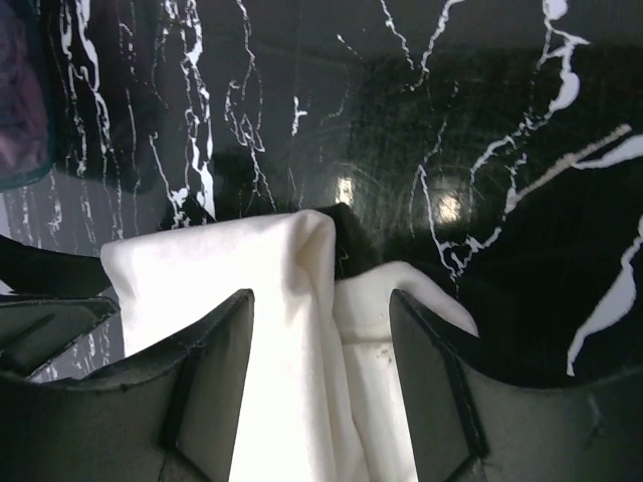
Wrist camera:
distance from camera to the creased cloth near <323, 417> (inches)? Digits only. 6.1
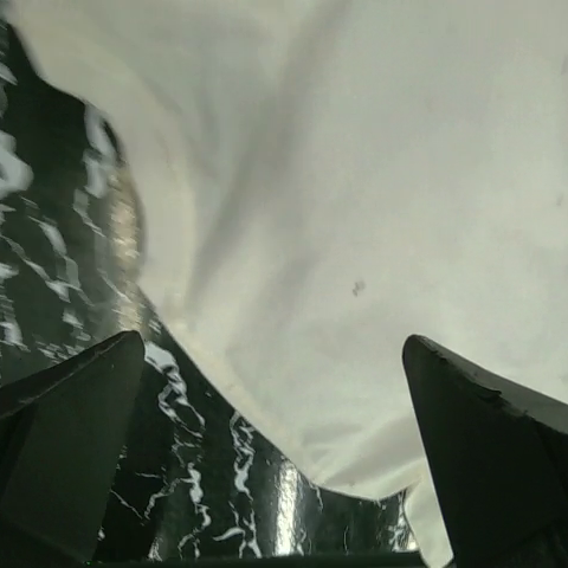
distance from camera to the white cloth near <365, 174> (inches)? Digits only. 10.7
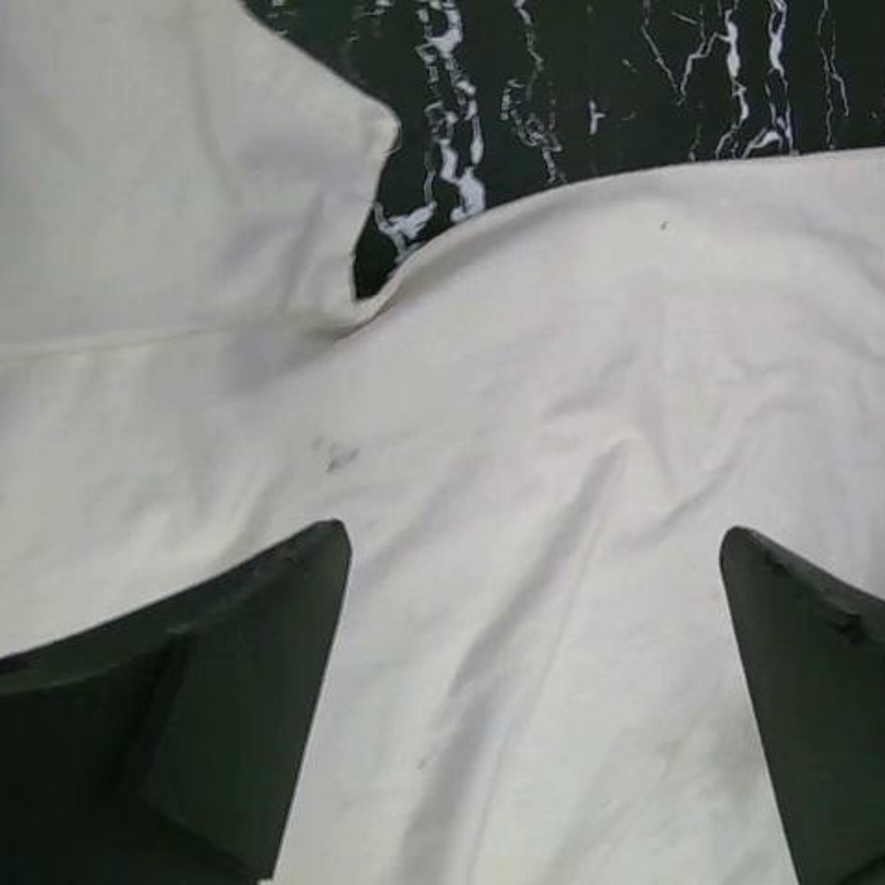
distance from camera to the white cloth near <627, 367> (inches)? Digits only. 15.0
